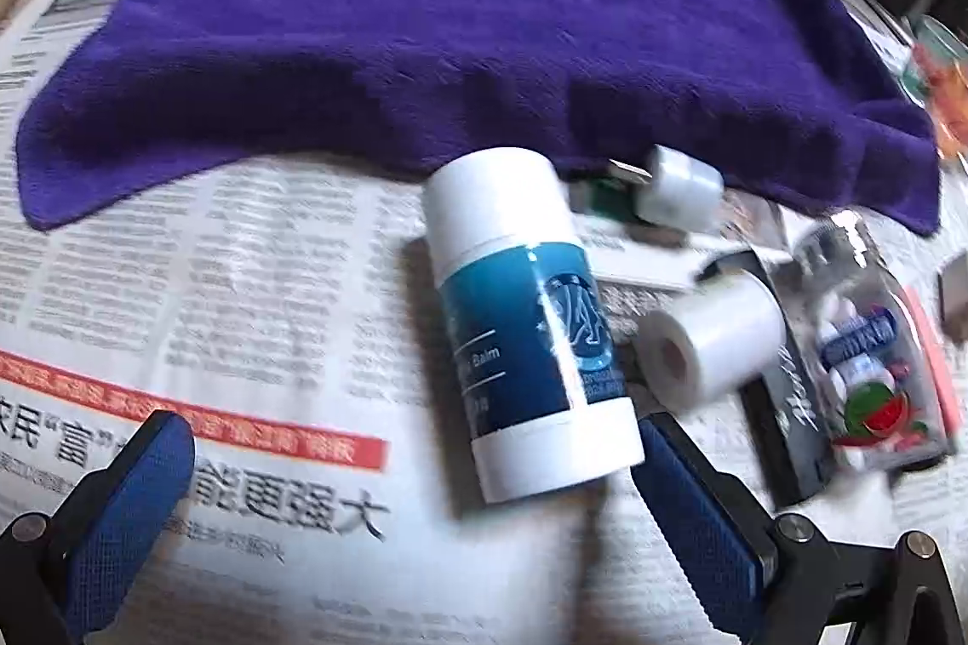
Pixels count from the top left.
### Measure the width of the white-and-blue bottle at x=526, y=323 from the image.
0.033 m

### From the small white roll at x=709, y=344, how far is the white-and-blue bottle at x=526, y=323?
0.045 m

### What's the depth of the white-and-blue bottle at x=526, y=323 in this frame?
0.099 m

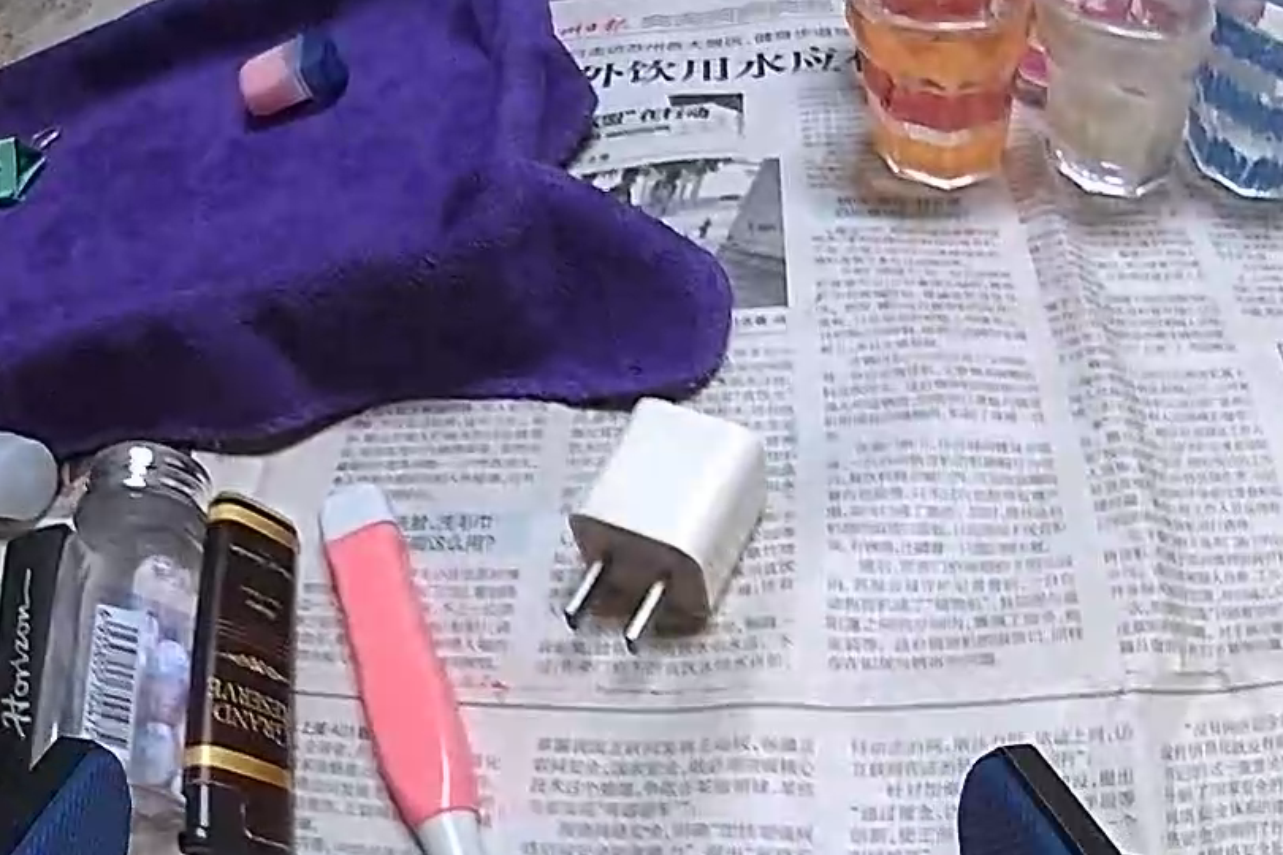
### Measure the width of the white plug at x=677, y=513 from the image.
0.030 m

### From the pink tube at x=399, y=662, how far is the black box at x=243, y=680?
0.030 m

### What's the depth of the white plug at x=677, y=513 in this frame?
0.163 m

